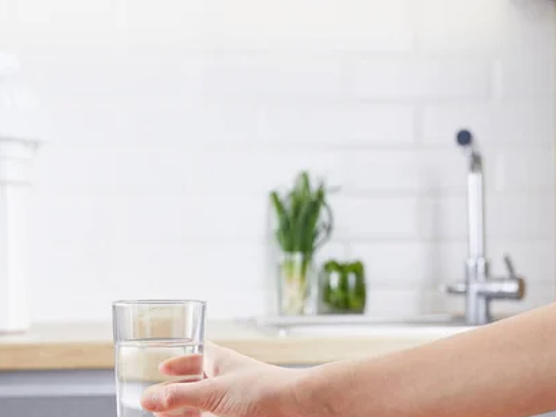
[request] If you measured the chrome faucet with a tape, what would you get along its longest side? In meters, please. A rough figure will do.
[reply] 0.3 metres.
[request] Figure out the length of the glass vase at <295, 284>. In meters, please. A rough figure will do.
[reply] 0.1 metres.
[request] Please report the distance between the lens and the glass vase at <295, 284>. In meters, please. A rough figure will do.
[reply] 2.3 metres.
